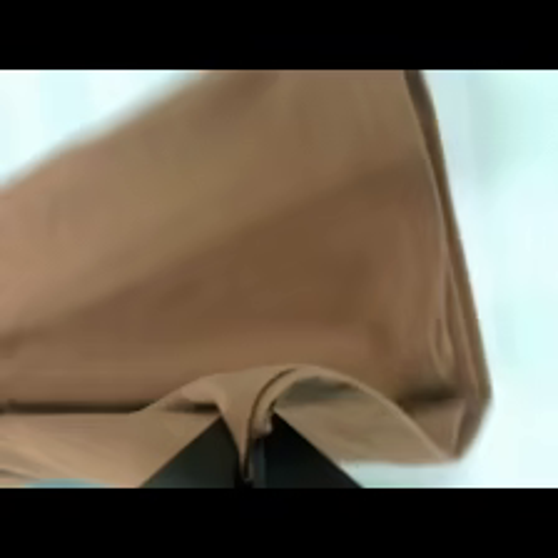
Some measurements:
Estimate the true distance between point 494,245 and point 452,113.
The Euclidean distance from point 494,245 to point 452,113 measures 53 mm.
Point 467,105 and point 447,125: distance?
The segment joining point 467,105 and point 447,125 has a length of 10 mm.
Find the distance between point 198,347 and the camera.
Point 198,347 sits 307 mm from the camera.
